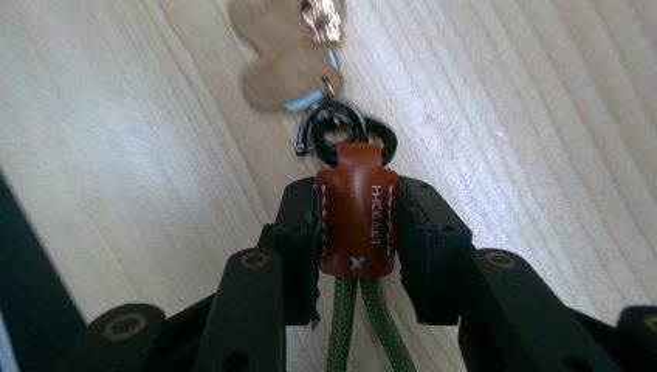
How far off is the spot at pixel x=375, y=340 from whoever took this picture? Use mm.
127 mm.
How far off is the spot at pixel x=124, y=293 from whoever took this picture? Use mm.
133 mm.
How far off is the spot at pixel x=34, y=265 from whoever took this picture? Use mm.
135 mm.
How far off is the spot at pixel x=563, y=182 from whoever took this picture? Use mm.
118 mm.
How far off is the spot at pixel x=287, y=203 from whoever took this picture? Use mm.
87 mm.
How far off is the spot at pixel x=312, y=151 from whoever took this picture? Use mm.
123 mm.
